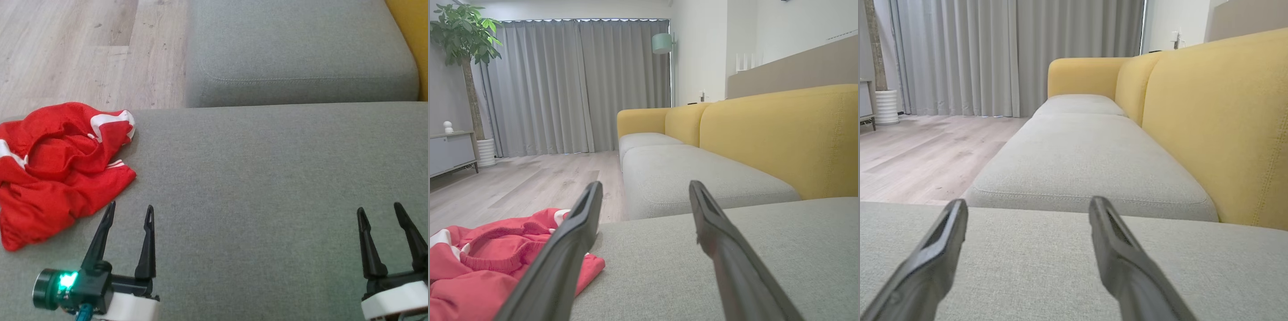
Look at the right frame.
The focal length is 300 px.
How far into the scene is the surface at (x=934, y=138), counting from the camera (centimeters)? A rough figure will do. 256 cm
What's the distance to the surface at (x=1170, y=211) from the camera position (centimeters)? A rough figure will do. 65 cm
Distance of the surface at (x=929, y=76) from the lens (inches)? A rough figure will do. 144 in
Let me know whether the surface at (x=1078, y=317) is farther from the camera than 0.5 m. no
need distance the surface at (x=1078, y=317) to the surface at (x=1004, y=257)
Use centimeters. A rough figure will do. 11 cm
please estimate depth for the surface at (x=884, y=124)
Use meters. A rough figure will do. 3.08 m
